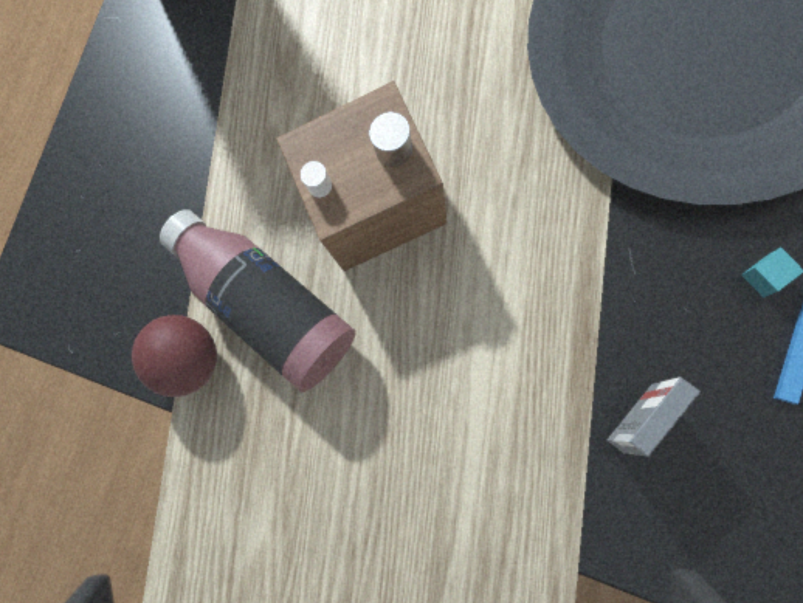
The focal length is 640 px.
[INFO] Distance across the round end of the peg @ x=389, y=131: 2.1 centimetres
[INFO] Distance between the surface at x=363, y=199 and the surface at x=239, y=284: 9.3 centimetres
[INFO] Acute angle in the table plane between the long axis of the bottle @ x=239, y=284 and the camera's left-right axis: 41°
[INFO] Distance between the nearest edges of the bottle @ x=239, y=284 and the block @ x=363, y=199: 2.5 centimetres
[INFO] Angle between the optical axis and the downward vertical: 13°
